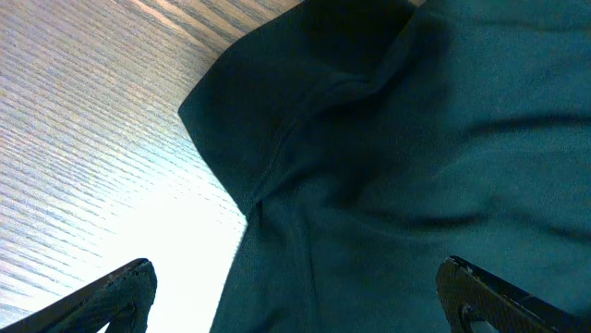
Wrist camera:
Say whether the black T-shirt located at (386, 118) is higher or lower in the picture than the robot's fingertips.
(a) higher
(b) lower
(a)
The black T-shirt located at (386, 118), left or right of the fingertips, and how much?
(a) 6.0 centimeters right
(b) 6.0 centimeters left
(a)
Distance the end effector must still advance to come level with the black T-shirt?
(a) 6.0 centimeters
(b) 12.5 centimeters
(b)
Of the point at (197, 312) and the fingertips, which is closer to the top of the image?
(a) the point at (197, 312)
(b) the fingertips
(b)
